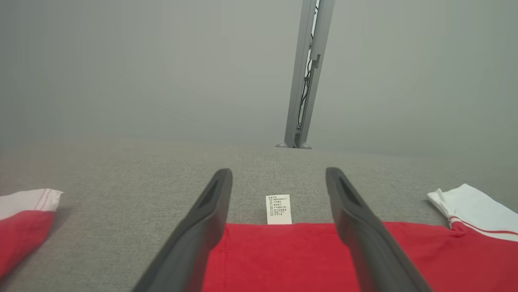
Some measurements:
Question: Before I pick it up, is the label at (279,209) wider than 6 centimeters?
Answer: nope

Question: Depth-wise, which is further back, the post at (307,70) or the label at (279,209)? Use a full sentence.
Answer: For the post at (307,70) versus the label at (279,209), the deeper object is the post.

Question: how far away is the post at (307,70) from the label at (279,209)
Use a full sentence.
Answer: The direct distance between the label at (279,209) and the post at (307,70) works out to 49 centimeters.

